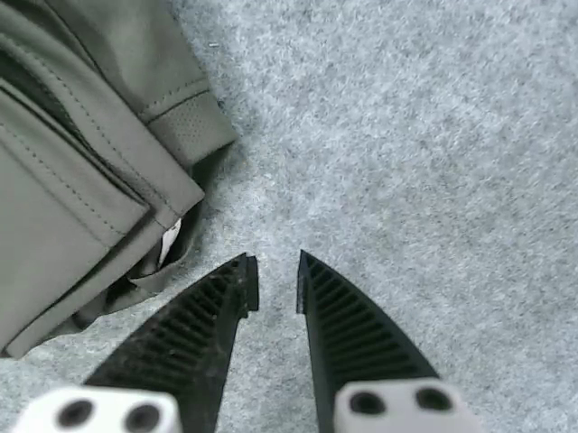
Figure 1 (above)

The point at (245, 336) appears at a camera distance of 8 inches.
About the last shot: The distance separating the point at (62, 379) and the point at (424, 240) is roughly 8 inches.
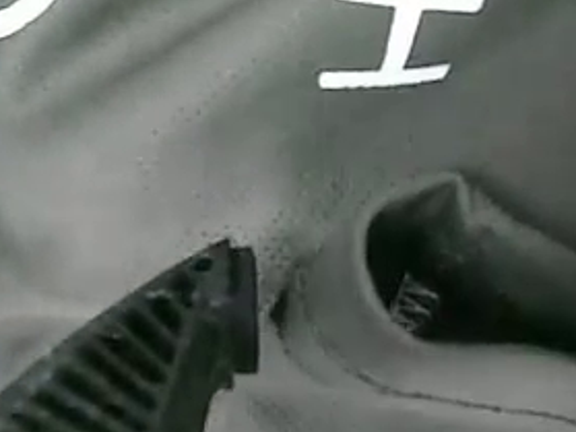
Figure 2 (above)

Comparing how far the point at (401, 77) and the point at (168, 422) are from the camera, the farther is the point at (401, 77).
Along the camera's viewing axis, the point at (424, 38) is 5 inches out.
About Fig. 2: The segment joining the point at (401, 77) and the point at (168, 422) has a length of 2 inches.
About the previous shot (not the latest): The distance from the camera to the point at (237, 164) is 7 inches.
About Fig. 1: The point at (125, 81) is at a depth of 5 inches.
